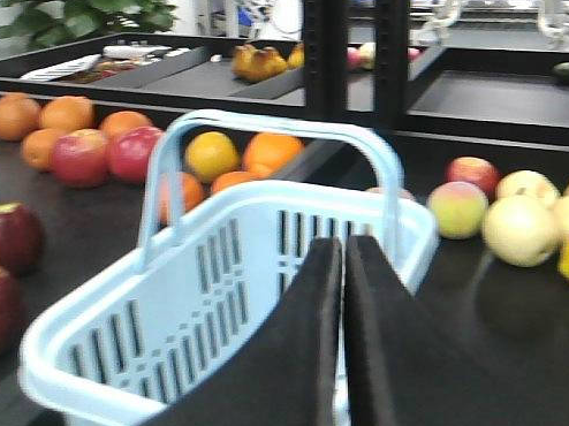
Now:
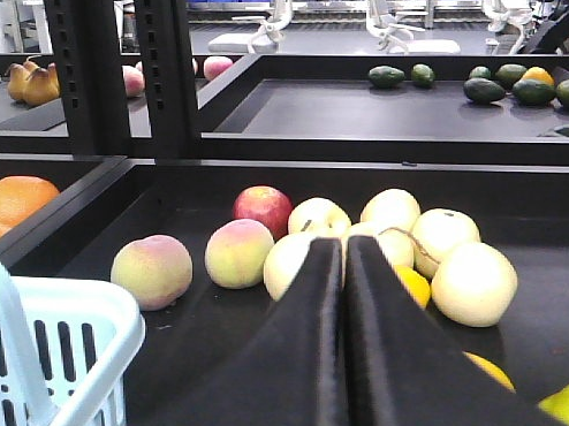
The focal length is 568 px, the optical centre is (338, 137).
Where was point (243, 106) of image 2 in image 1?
[431, 92]
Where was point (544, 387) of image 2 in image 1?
out of view
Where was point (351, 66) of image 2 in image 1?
[537, 61]
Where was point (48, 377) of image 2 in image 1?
hidden
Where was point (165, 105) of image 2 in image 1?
[388, 82]
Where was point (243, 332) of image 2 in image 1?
[465, 271]
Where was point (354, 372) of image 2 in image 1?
on the gripper
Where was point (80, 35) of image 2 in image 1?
[323, 19]
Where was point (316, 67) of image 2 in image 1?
[499, 61]
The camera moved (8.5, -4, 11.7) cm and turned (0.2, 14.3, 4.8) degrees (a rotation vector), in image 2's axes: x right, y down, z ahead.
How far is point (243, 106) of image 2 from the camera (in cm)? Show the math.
In image 1: (431, 92)
Lens distortion: small
Without the rotation = (431, 92) rotated by (-0.2, -14.3, -4.8) degrees = (284, 93)
Parallax in x = 284 - 243 = 41 px
Pixels from centre = 284 - 338 = -54 px
Depth = (focal length * move right - pixels from centre * move ahead) / parallax = (568 * 8.5 - (-54) * 11.7) / 41 = (4828 - (-631.8)) / 41 = 5459.8 / 41 = 133.2 cm
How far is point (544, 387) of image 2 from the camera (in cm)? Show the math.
In image 1: out of view, so can't triangulate
Depth by eye ≈ 48.4 cm
